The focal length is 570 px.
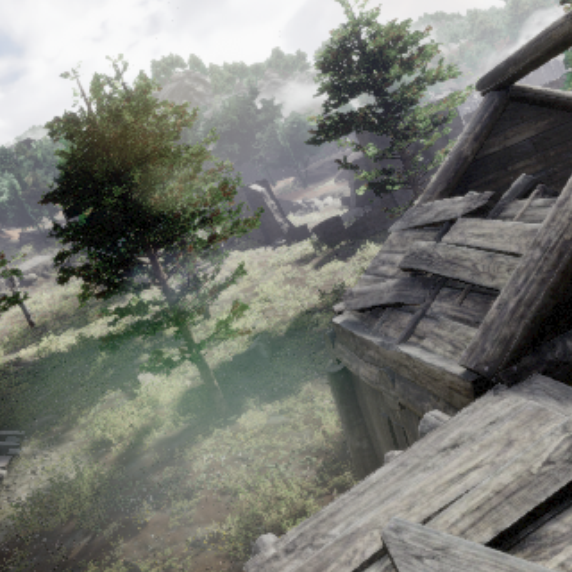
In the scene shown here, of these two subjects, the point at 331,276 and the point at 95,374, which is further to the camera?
the point at 331,276

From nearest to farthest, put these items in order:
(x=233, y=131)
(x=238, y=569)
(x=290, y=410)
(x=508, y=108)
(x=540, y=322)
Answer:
(x=540, y=322)
(x=238, y=569)
(x=508, y=108)
(x=290, y=410)
(x=233, y=131)

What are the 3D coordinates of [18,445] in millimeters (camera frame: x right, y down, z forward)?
(-8485, 5072, 17454)

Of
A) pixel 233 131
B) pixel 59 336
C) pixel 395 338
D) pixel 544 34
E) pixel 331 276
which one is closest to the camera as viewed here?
pixel 395 338

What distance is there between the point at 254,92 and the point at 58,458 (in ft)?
220

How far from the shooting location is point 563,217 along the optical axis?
585 cm

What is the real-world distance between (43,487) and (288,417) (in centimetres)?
674

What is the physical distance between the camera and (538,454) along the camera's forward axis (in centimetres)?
431

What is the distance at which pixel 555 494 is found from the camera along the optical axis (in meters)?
3.96

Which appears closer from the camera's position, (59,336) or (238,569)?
(238,569)

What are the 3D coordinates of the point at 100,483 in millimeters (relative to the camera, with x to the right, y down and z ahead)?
(-4669, 4898, 14208)

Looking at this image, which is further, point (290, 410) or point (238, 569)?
point (290, 410)

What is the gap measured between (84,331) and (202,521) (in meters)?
20.2

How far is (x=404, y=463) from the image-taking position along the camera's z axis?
17.0ft

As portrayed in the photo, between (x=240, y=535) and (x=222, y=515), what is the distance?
1.22m

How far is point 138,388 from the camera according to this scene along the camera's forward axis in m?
18.9

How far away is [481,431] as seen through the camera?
5.01 metres

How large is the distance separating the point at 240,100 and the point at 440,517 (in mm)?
73011

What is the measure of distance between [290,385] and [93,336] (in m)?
14.1

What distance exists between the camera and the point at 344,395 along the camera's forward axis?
10.4 m

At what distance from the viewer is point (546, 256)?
578cm

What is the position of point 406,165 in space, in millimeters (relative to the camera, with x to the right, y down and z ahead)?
(4879, -5176, 25076)

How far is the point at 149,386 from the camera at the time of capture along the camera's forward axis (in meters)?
18.4
